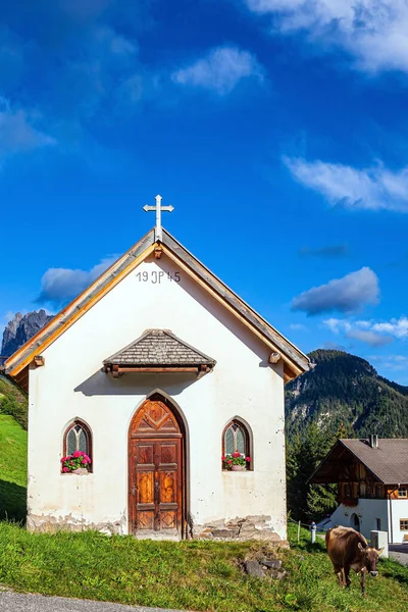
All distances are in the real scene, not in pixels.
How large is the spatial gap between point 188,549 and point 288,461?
49817 mm

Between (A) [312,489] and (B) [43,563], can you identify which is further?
(A) [312,489]

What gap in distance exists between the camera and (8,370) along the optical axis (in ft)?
47.9

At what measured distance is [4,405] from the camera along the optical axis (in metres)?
43.4

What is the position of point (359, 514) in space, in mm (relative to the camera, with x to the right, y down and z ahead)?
(11046, 14812, 46344)

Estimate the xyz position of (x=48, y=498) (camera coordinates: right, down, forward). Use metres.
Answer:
(-3.45, 4.27, 14.48)

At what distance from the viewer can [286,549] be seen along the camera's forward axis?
14.4 m

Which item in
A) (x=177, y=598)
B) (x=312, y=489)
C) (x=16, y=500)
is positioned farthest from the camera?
(x=312, y=489)

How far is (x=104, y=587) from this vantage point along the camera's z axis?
10344 millimetres

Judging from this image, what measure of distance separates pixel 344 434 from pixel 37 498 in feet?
195

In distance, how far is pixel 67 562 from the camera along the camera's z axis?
11.3 metres

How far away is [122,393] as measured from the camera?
15.1 meters

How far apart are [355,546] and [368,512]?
3572cm

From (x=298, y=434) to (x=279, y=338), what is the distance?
5593 cm

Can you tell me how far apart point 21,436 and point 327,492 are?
30460mm

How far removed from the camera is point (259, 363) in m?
15.6

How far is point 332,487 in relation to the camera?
190 feet

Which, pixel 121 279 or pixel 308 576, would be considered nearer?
pixel 308 576

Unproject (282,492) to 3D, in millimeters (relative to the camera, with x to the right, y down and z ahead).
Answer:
(1817, 4334, 15195)

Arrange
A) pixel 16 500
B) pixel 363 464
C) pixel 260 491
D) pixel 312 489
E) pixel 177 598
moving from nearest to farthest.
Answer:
pixel 177 598 < pixel 260 491 < pixel 16 500 < pixel 363 464 < pixel 312 489

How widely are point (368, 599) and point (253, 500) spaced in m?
3.28

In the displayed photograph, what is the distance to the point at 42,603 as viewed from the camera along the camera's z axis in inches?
361

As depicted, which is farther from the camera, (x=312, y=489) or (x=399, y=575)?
(x=312, y=489)
